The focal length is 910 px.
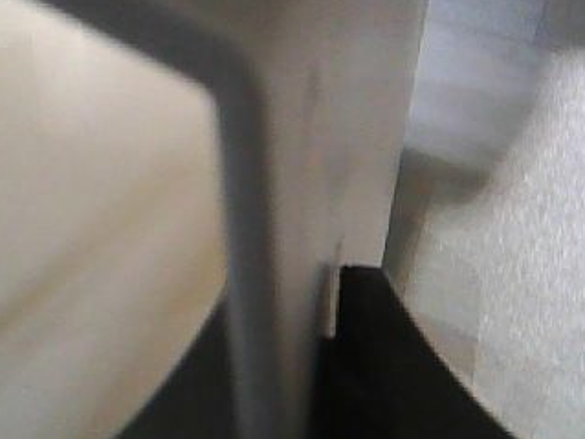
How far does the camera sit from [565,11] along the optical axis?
689 mm

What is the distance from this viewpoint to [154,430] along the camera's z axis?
3.23 inches

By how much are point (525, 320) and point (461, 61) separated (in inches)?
8.45

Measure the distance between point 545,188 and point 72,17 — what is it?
2.280 feet

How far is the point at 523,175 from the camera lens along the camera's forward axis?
2.379 ft

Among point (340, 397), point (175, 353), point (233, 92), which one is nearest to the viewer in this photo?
point (233, 92)

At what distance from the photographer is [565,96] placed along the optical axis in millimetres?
702

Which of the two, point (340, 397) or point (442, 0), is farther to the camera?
point (442, 0)

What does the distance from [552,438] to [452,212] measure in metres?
0.196

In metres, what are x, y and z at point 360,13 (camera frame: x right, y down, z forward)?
(0.008, -0.024, 0.104)

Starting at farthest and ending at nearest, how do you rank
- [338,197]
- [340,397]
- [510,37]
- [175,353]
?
[510,37] → [175,353] → [338,197] → [340,397]

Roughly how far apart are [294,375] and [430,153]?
2.155 feet

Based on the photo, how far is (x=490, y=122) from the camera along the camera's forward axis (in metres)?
0.725

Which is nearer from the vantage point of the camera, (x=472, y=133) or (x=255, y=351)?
(x=255, y=351)

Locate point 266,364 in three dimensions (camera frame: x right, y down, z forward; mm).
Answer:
(-2, 14, 94)

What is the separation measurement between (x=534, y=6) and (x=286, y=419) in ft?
2.148

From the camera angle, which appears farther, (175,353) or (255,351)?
(175,353)

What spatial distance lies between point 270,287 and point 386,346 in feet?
0.064

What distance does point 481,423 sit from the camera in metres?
0.084

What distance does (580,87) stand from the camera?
697 mm

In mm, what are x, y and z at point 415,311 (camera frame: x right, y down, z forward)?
(91, 67, 681)

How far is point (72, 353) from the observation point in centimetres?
25.0

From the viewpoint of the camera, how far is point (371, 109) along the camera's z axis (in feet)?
0.469
